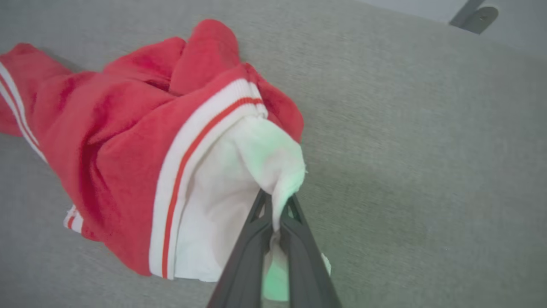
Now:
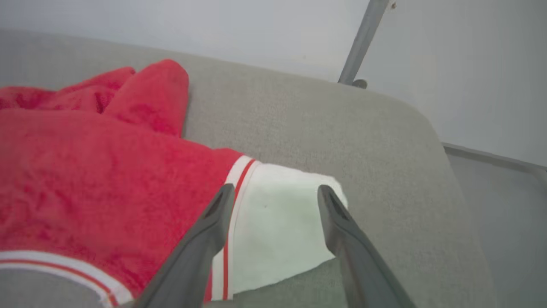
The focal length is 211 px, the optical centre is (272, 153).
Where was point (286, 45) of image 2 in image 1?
out of view
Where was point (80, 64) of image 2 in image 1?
[87, 19]
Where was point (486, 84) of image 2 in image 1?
out of view
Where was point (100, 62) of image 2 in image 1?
[110, 14]
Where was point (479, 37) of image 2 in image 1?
out of view
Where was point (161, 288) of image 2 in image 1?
on the gripper
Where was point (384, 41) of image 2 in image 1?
out of view
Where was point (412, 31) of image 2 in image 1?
out of view
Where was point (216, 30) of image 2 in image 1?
out of view
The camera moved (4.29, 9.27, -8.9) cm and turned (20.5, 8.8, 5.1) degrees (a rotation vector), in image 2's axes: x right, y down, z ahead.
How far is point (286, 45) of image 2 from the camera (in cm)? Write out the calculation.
Same point in image 1: out of view, so can't triangulate
Depth ≈ 50.8 cm
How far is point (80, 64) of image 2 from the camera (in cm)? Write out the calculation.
Same point in image 1: (87, 19)
Lens distortion: too large to triangulate
Depth ≈ 32.7 cm
